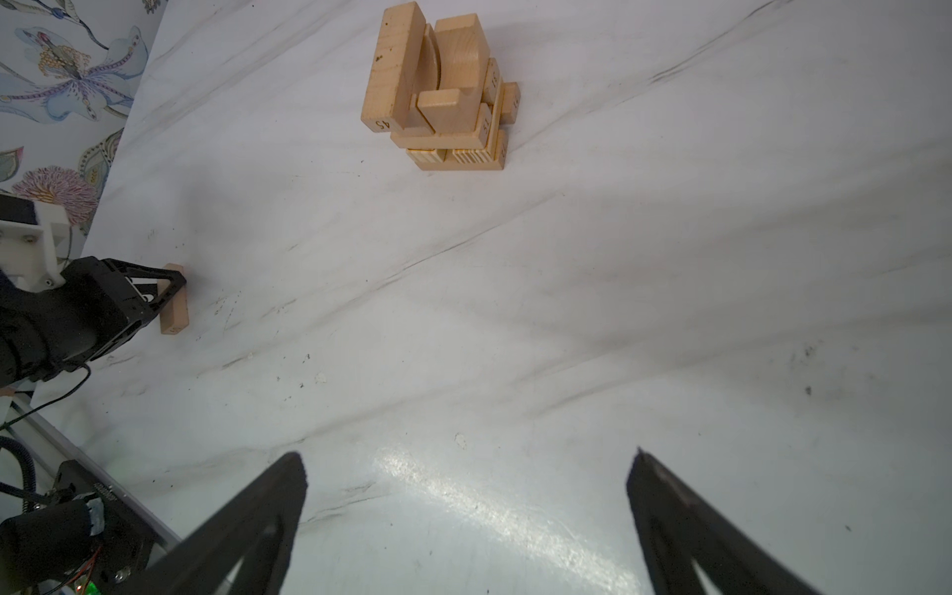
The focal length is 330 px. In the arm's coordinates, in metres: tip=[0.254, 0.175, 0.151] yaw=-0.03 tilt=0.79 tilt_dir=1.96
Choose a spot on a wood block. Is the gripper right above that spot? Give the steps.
Wood block: at (385, 110)
Spot straight below the gripper: (541, 412)
Offset right in the picture: about -0.069 m
Offset up in the picture: about 0.169 m
Picture right, in the arm's axes = (cos(yaw), sin(yaw)) = (cos(-0.03), sin(-0.03)) = (1.000, -0.030)
Picture up, in the arm's axes = (-sin(yaw), cos(yaw)) = (0.030, 1.000)
Move = offset right * picture right + offset up * picture up = -0.069 * (1.000, -0.030) + 0.169 * (0.030, 1.000) = (-0.064, 0.171) m
Goal = tip + move = (0.254, 0.175) + (-0.064, 0.171) = (0.190, 0.346) m
Length of the move = sqrt((-0.064)^2 + 0.171^2) = 0.183 m
Lined up (within 0.02 m)? 0.183 >= 0.02, so no
